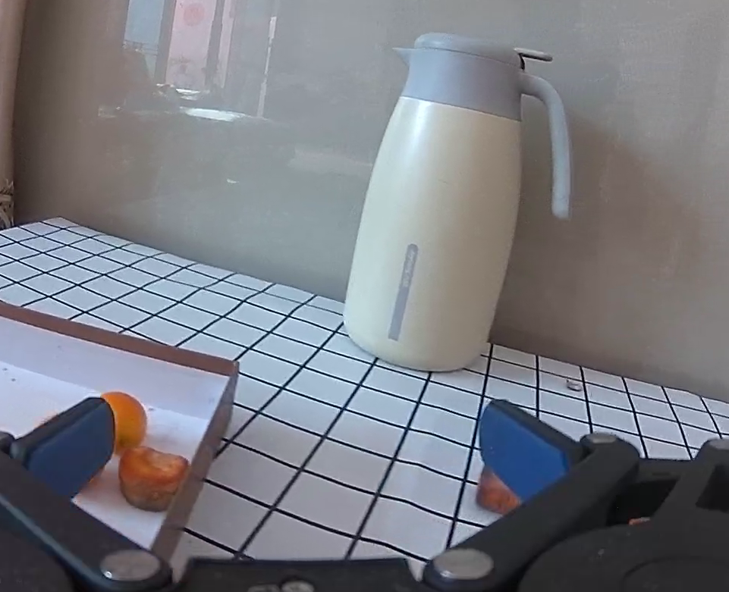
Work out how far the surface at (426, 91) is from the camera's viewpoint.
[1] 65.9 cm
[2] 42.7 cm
[2]
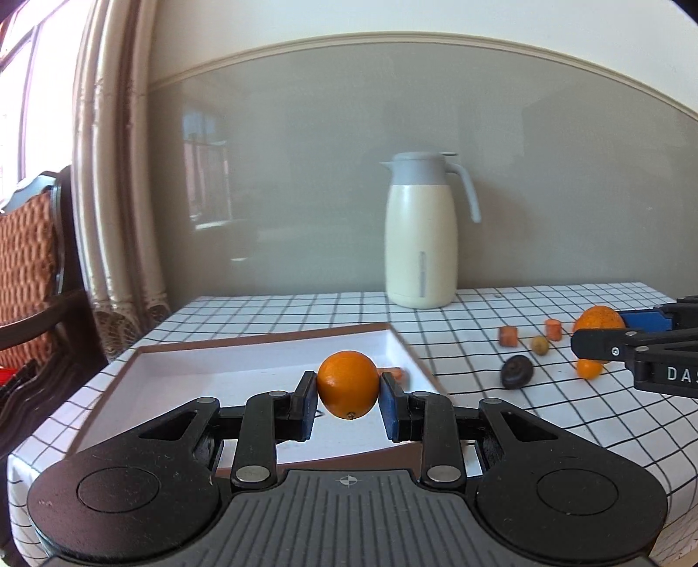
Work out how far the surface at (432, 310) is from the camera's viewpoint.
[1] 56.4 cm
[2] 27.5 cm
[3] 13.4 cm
[1]
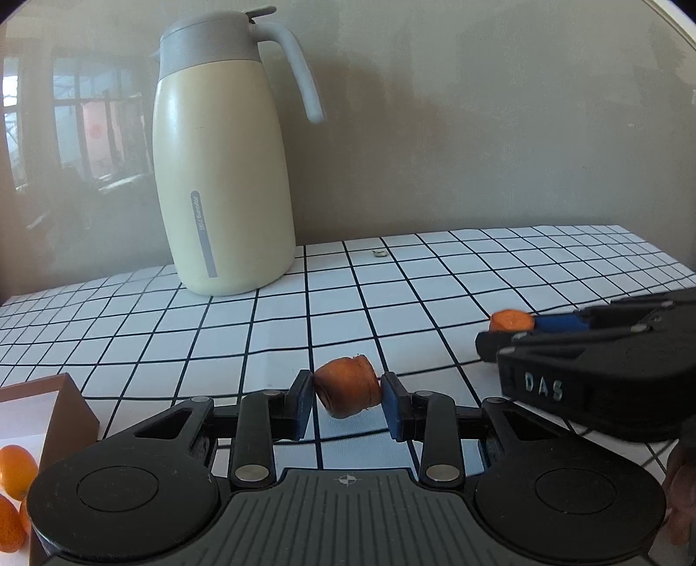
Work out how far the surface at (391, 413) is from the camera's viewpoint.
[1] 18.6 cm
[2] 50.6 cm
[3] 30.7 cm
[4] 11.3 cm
[4]
